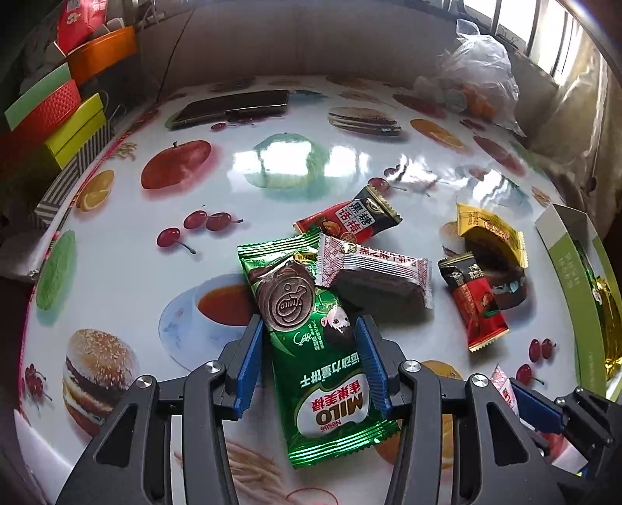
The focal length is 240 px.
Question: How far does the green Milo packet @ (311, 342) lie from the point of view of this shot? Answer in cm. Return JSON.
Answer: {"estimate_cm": 10.8}

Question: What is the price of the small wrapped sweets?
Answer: I can't tell their price from the photo.

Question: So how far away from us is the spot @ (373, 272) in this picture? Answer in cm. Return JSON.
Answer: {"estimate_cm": 12.6}

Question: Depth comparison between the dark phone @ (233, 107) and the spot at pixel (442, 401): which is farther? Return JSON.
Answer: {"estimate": "dark phone @ (233, 107)"}

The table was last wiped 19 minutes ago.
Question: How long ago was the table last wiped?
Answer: The table was last wiped 19 minutes ago.

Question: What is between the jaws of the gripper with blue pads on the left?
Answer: A green snack packet

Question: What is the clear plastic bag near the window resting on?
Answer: The table, at its far edge

